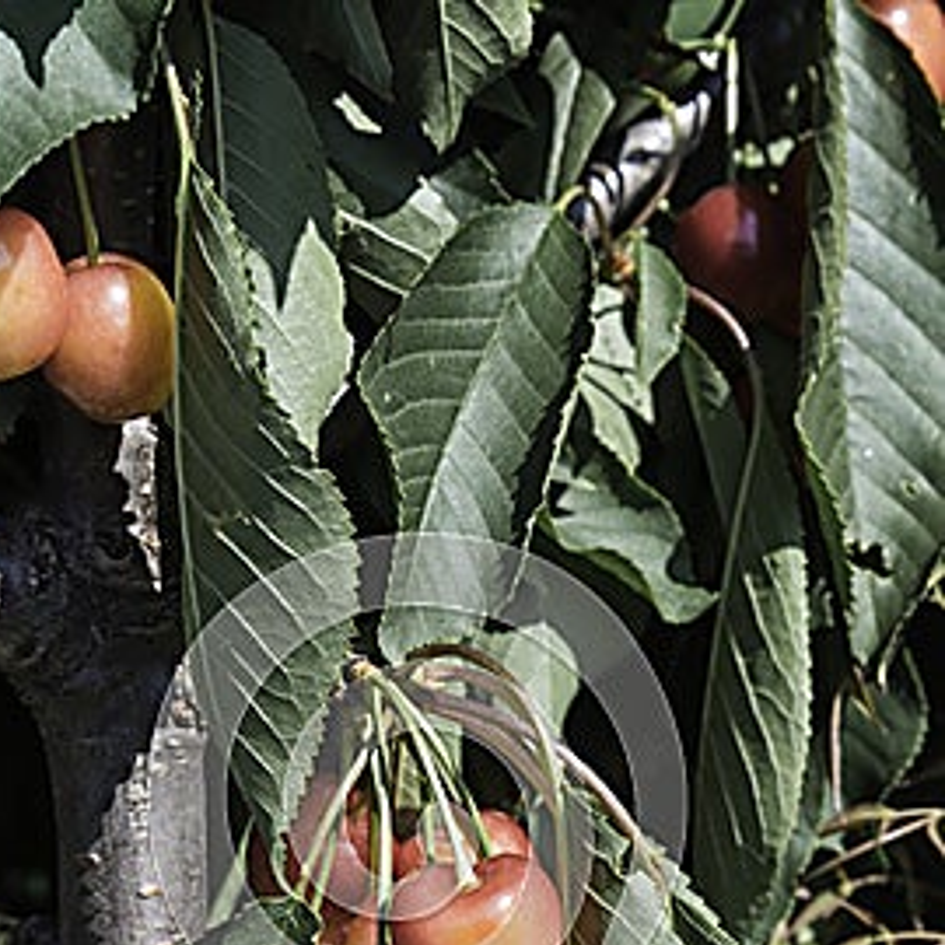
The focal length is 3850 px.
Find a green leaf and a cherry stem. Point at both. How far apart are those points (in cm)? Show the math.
Green leaf: pixel (253, 530), depth ≈ 47.3 cm
Cherry stem: pixel (383, 852), depth ≈ 50.1 cm
Offset in the image plane ≈ 4.3 cm
Depth offset = 50.1 − 47.3 = 2.8 cm
Distance = √(offset in the image plane² + depth offset²) = √(4.3² + 2.8²) = 5.1 cm
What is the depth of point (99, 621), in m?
0.517
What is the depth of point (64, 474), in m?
0.516
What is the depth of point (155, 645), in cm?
52.4
